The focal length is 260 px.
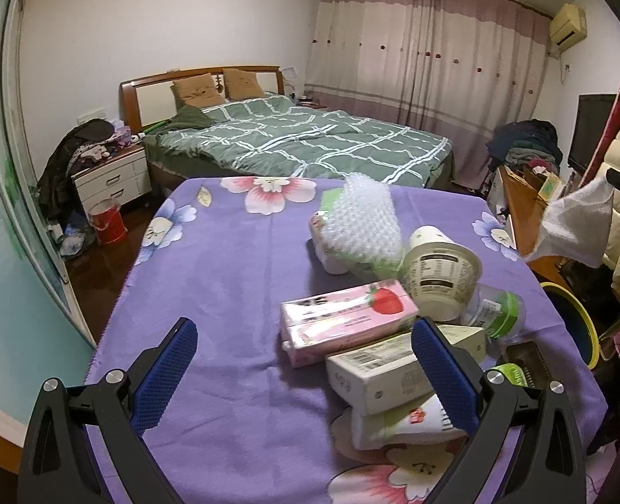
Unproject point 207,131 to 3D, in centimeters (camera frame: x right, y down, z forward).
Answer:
(-67.8, -80.2, 151.6)

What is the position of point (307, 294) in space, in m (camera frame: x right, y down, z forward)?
(-0.003, 0.048, 0.293)

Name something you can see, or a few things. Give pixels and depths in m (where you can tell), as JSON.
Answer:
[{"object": "crumpled white tissue", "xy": [576, 228]}, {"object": "green label", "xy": [499, 309], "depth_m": 0.228}, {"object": "pink strawberry-print carton", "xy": [345, 317], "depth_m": 0.225}, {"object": "printed label", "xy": [438, 271], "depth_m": 0.237}, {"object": "white rectangular carton", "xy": [383, 373], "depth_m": 0.150}]

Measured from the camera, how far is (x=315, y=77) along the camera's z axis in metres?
3.055

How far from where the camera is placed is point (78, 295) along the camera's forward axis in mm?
1106

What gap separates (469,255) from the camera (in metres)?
0.234

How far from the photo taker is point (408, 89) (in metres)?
2.563

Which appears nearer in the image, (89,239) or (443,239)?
(443,239)

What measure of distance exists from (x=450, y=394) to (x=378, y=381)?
3.30 inches

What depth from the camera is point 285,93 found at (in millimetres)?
2979

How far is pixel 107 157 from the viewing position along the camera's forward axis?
1.348m

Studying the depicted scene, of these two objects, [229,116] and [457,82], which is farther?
[457,82]

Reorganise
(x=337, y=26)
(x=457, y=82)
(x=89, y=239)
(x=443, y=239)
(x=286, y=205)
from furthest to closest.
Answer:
(x=337, y=26), (x=457, y=82), (x=89, y=239), (x=286, y=205), (x=443, y=239)

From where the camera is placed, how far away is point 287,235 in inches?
14.73

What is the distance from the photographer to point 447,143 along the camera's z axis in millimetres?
1844

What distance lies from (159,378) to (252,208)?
36.4 cm

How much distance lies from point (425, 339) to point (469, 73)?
3.313 metres

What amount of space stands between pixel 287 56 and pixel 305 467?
3.679 m
